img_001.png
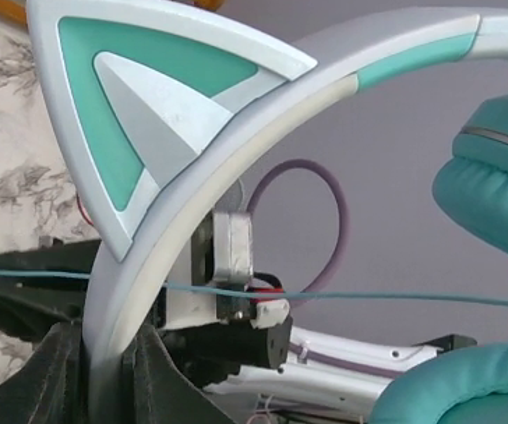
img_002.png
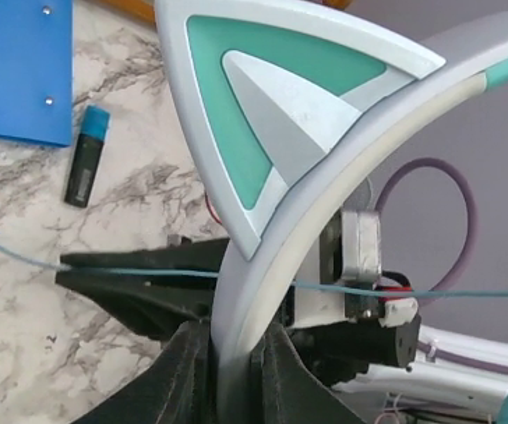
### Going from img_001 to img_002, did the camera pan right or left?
Left

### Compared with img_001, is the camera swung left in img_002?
Yes

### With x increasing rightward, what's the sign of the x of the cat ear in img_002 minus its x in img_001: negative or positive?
Positive

